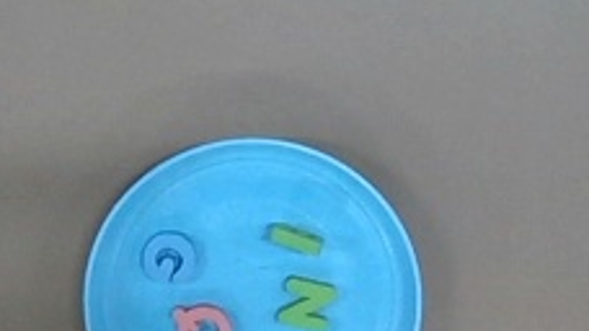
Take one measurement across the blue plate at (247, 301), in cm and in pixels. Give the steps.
True size ≈ 19.8 cm
Endpoints: (83, 301), (422, 301)
Apparent size = 422 - 83 = 339 px
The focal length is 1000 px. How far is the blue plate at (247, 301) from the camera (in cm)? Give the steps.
Distance from the camera = focal length * true size / apparent size = 1000 * 19.8 / 339 = 58.4 cm
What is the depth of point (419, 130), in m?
0.59
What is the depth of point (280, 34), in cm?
58.0
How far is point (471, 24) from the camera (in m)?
0.58
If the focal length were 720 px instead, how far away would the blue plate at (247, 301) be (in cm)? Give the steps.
Distance from the camera = focal length * true size / apparent size = 720 * 19.8 / 339 = 42.1 cm
